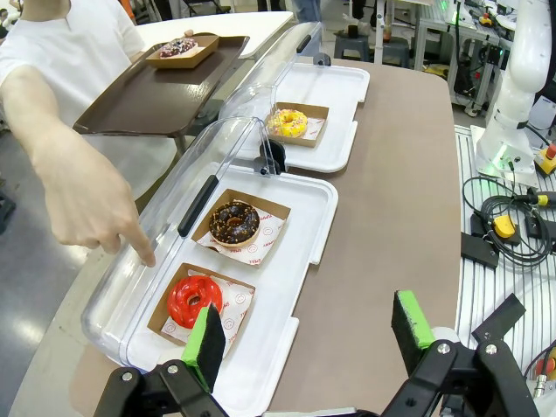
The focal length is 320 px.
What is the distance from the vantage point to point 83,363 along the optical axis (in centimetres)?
44.6

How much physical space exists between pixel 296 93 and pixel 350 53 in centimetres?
176.2

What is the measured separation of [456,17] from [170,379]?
223.5 centimetres

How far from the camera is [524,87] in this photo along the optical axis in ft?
1.961

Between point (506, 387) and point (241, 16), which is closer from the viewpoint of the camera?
point (506, 387)

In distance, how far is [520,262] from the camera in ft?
1.967

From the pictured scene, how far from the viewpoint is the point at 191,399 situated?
0.076 metres

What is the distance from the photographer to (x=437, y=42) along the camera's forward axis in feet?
7.073

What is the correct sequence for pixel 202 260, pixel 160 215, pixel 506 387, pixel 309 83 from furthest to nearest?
pixel 309 83, pixel 202 260, pixel 160 215, pixel 506 387

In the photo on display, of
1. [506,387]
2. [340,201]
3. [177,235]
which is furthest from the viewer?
[340,201]

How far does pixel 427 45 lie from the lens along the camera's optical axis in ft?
7.261

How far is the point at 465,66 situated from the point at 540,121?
2.801 feet

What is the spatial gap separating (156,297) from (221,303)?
125 millimetres

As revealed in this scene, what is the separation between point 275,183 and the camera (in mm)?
637

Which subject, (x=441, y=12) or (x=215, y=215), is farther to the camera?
(x=441, y=12)

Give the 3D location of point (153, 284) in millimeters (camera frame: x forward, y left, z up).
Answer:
(342, 145, -88)

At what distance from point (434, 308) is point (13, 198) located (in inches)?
121.90

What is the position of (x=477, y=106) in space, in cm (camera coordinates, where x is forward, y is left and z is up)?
(203.9, -155.5, 80.2)

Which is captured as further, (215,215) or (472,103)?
(472,103)

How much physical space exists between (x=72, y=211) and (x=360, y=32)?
2.535 metres

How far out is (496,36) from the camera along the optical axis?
154.2cm

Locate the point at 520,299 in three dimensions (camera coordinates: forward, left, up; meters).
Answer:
(0.566, -0.570, -0.211)

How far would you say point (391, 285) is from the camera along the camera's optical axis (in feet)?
1.631
